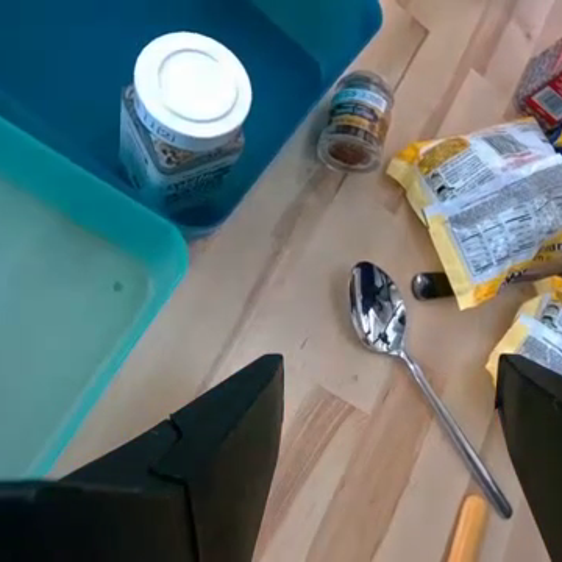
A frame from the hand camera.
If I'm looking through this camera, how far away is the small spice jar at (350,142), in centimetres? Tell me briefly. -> Along the camera's viewing axis, the small spice jar at (350,142) is 31.2 cm out.
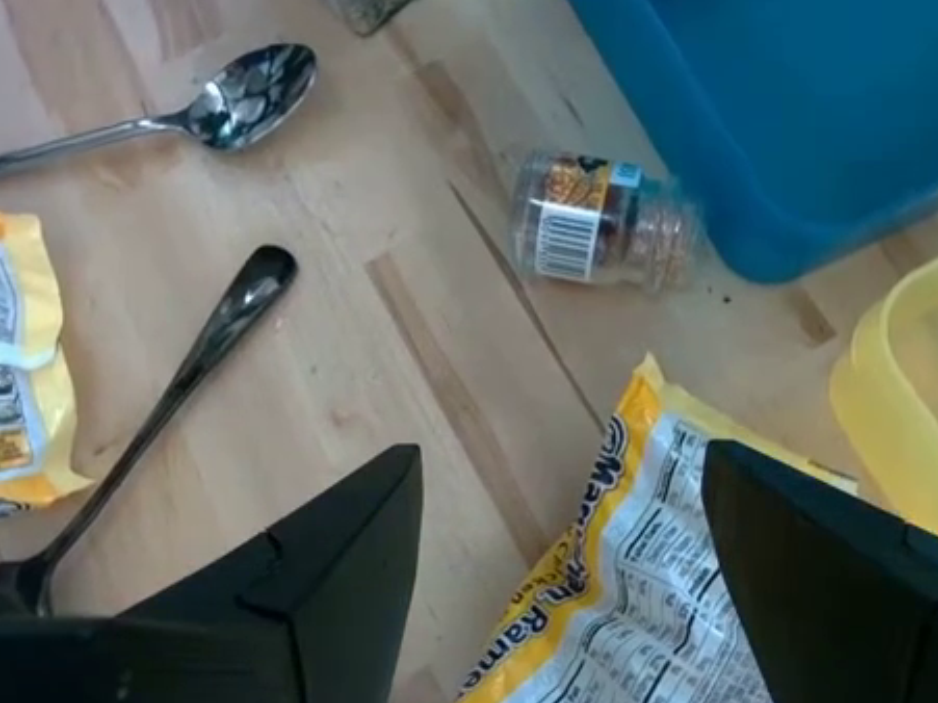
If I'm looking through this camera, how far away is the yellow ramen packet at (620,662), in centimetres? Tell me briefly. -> Along the camera's viewing axis, the yellow ramen packet at (620,662) is 17.0 cm out.
